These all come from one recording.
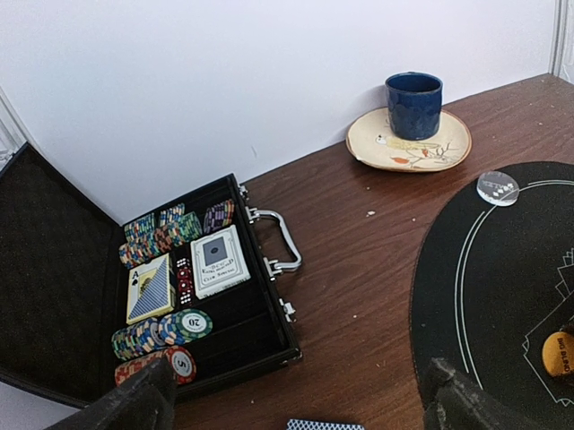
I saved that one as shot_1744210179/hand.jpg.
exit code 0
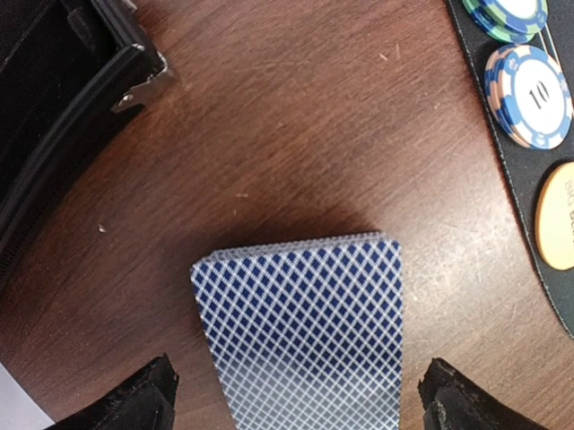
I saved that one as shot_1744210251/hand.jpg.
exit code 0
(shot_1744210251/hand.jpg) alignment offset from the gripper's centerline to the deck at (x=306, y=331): 0.003 metres right; 0.021 metres up
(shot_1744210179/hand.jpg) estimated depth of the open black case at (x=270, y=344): 0.276 metres
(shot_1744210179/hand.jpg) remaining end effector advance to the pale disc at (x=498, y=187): 0.266 metres
